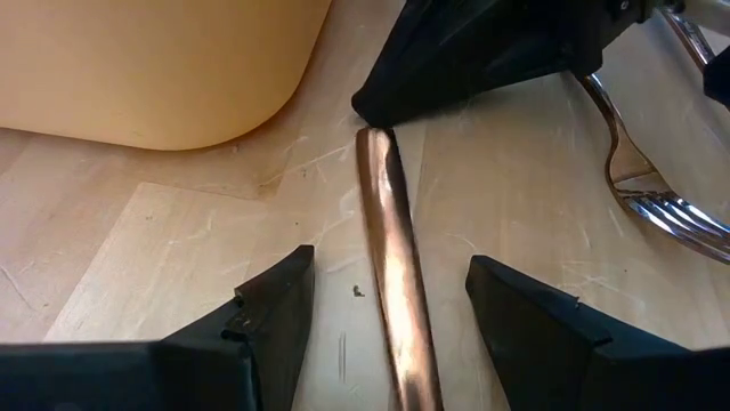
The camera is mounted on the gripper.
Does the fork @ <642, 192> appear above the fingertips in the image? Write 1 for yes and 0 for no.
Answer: 1
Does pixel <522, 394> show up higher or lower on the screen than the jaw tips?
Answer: lower
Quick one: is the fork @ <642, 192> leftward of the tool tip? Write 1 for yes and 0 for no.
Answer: 0
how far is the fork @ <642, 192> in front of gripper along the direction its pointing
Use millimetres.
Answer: 11
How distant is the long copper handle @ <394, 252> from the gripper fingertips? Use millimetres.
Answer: 23
